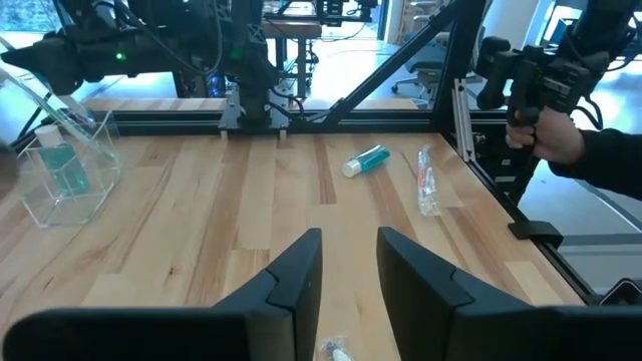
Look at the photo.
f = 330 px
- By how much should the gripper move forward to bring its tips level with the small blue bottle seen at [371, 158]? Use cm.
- 40.0 centimeters.
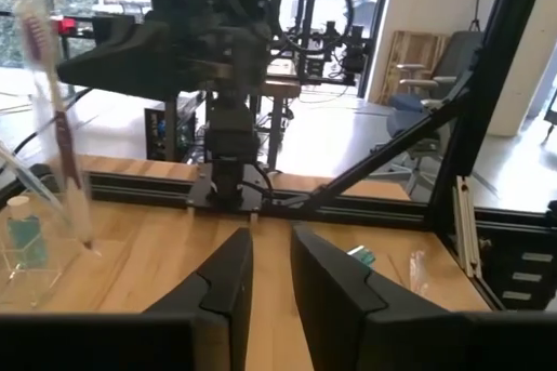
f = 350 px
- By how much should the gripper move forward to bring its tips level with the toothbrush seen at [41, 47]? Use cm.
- 13.6 centimeters.
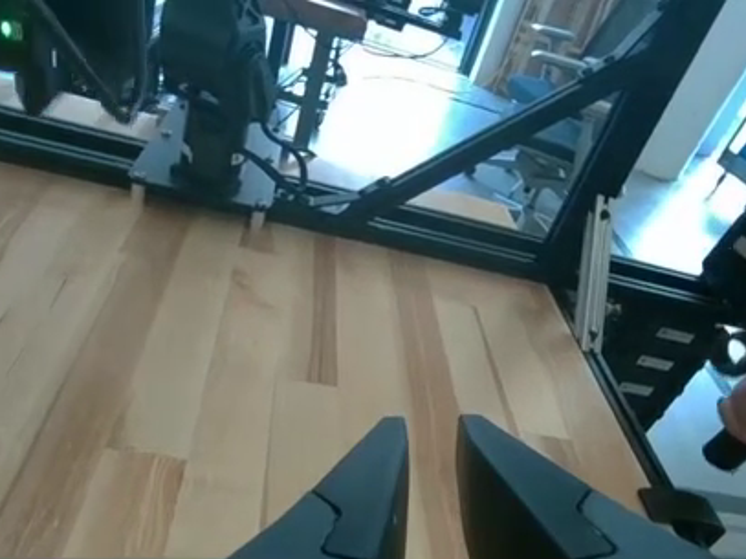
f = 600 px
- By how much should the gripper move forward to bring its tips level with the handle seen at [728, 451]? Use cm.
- 26.4 centimeters.
